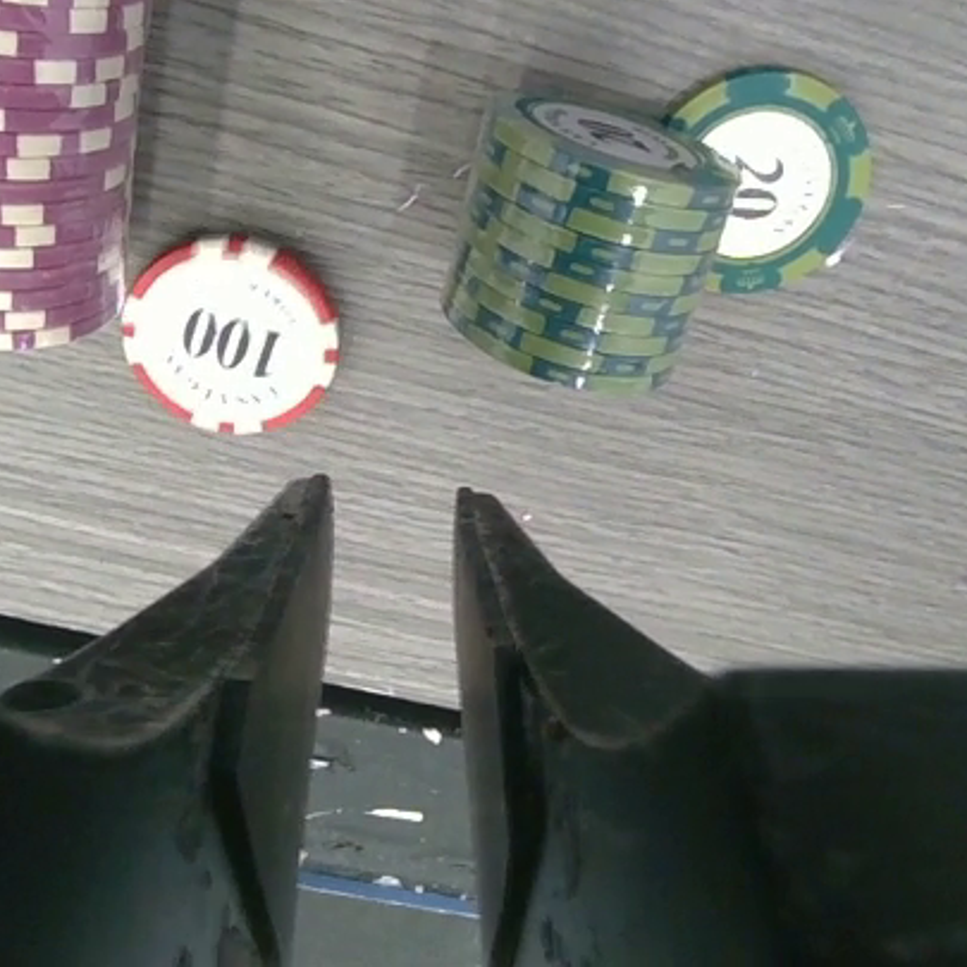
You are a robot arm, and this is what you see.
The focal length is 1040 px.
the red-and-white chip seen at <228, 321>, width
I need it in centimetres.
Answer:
4.0 centimetres.
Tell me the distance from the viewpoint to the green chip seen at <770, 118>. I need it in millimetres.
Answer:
172 millimetres.
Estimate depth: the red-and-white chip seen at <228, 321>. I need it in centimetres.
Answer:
19.0 centimetres.
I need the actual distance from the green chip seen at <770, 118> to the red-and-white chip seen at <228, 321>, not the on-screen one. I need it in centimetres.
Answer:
10.1 centimetres.
